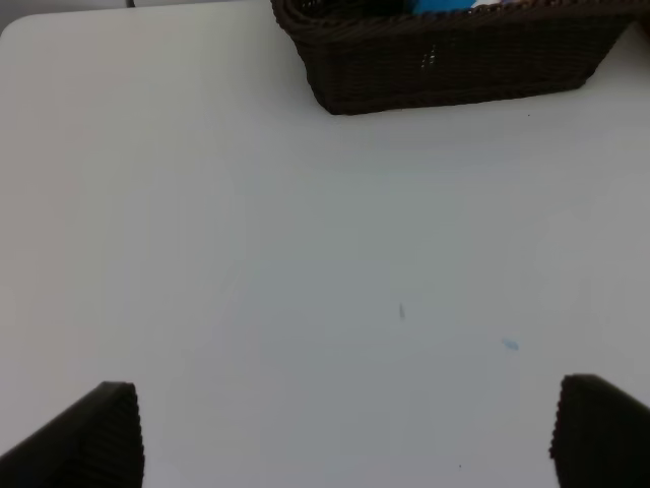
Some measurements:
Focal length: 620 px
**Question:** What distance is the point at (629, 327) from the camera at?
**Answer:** It's about 41.9 centimeters away.

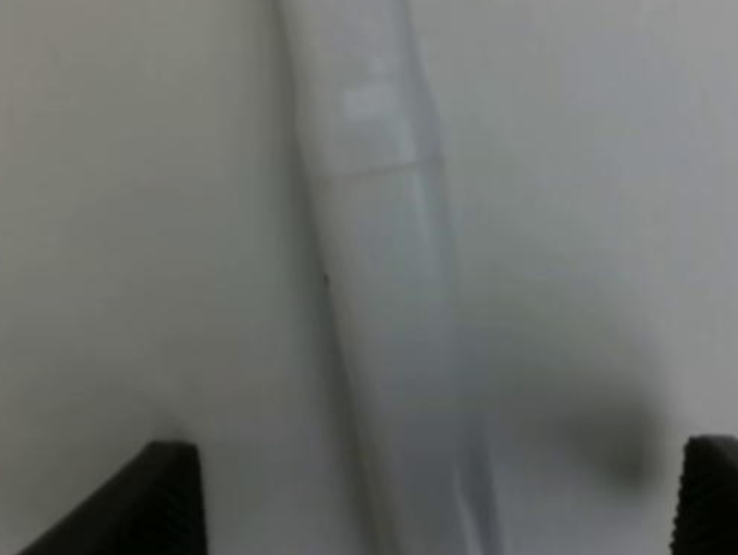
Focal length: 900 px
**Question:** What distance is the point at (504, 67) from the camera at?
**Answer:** It's about 11.8 centimeters away.

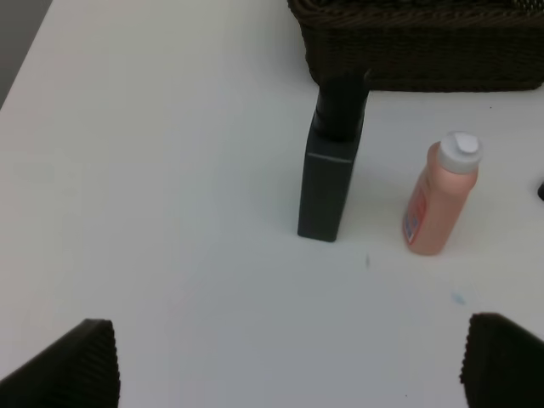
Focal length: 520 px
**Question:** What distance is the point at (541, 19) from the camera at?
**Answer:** It's about 44.3 centimeters away.

